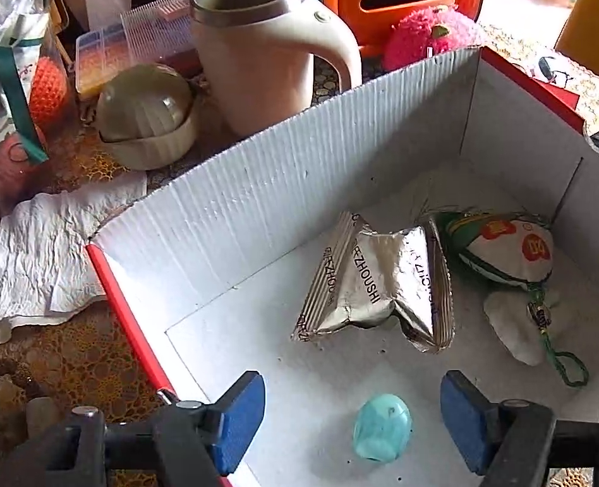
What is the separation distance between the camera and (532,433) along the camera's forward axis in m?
0.077

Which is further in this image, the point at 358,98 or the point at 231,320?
the point at 231,320

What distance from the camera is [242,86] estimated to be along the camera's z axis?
0.346 metres

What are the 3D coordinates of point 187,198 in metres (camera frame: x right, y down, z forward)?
(-0.060, -0.024, 0.248)

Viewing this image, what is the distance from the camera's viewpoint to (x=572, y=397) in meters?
0.245

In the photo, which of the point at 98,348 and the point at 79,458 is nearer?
the point at 79,458

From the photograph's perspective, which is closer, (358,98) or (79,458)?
(79,458)

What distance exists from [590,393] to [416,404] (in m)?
0.110

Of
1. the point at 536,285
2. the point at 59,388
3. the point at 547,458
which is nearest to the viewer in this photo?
the point at 547,458

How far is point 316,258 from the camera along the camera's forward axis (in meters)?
0.327

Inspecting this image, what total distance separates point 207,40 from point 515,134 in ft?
0.754

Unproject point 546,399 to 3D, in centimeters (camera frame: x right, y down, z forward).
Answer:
(14.9, 9.5, 24.8)

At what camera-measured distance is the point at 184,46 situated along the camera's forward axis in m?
0.423

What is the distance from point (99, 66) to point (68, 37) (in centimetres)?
128.2

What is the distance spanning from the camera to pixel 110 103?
34.5cm

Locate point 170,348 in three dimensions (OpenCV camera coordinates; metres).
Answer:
(-0.084, 0.067, 0.295)

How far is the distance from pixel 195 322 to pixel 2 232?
230 millimetres

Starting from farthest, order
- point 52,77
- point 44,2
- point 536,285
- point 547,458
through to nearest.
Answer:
point 52,77 > point 44,2 > point 536,285 > point 547,458

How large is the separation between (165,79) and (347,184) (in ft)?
0.558

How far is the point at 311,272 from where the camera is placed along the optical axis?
0.321 meters

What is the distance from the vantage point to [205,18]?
30.3 cm

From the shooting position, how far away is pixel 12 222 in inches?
14.90

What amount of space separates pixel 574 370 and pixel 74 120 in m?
0.494
